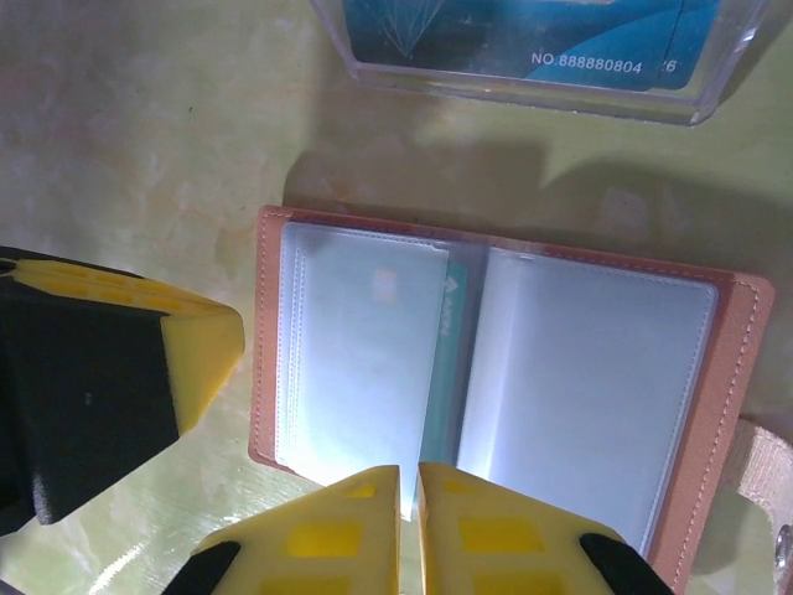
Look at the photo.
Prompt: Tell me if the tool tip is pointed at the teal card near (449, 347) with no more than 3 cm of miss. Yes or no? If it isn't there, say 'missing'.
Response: Yes

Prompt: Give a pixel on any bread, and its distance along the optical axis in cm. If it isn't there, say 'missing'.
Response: missing

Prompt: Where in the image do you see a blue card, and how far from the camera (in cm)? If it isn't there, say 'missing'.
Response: (521, 37), 12.3 cm

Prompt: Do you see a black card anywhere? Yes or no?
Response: No

